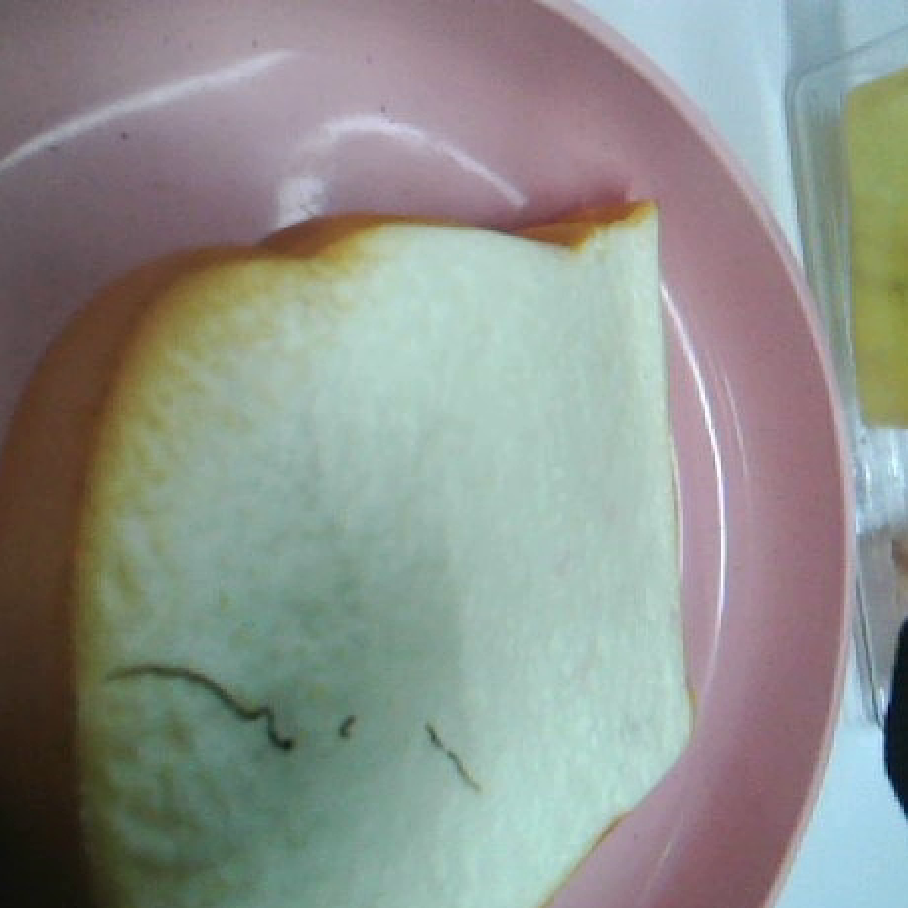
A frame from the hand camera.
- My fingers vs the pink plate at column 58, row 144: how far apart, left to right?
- About 2.4 inches to the left.
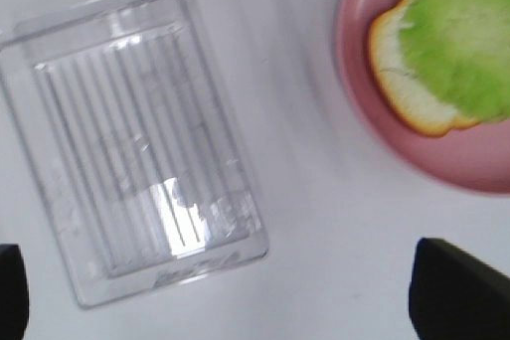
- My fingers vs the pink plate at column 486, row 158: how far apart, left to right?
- About 7.7 inches to the right.
